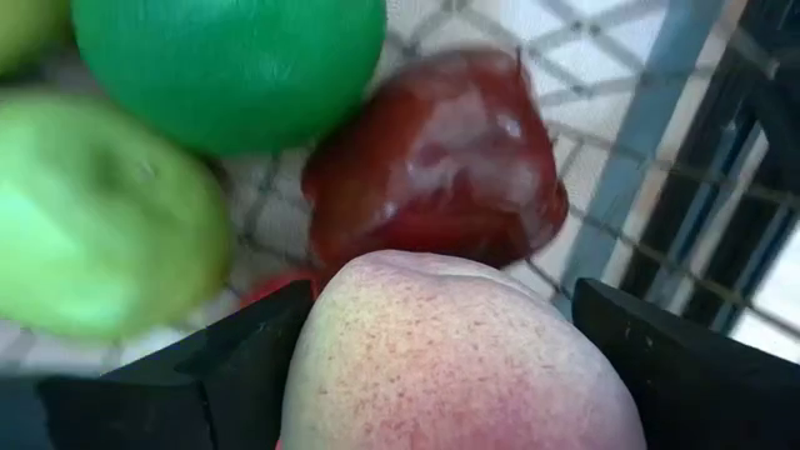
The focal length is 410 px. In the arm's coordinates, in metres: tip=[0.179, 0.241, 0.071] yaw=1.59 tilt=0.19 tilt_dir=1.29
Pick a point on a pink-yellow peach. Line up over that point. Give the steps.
Pink-yellow peach: at (456, 363)
Going straight down, the gripper lands at: (426, 265)
Offset right in the picture ~ -0.009 m (measured in the arm's xy plane; from this camera angle, the point appears right of the landing spot)
Offset up in the picture ~ 0.013 m (measured in the arm's xy plane; from this camera angle, the point appears below the landing spot)
Picture right, in the arm's axes = (cos(yaw), sin(yaw)) = (cos(1.59), sin(1.59)) = (-0.019, 1.000)
Picture up, in the arm's axes = (-sin(yaw), cos(yaw)) = (-1.000, -0.019)
Move = offset right * picture right + offset up * picture up = -0.009 * (-0.019, 1.000) + 0.013 * (-1.000, -0.019) = (-0.013, -0.009) m
New position = tip + move = (0.179, 0.241) + (-0.013, -0.009) = (0.166, 0.232) m
Distance to move = sqrt((-0.013)**2 + (-0.009)**2) = 0.016 m
Lined up already (within 0.02 m)? 0.016 < 0.02, so yes
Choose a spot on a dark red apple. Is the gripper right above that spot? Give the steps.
Dark red apple: at (436, 163)
Going straight down, the gripper lands at: (426, 265)
Offset right in the picture ~ 0.003 m
Offset up in the picture ~ 0.032 m
Picture right, in the arm's axes = (cos(yaw), sin(yaw)) = (cos(1.59), sin(1.59)) = (-0.019, 1.000)
Picture up, in the arm's axes = (-sin(yaw), cos(yaw)) = (-1.000, -0.019)
Move = offset right * picture right + offset up * picture up = 0.003 * (-0.019, 1.000) + 0.032 * (-1.000, -0.019) = (-0.032, 0.002) m
New position = tip + move = (0.179, 0.241) + (-0.032, 0.002) = (0.147, 0.243) m
Distance to move = sqrt((-0.032)**2 + 0.002**2) = 0.032 m
Lined up (within 0.02 m)? 0.032 >= 0.02, so no
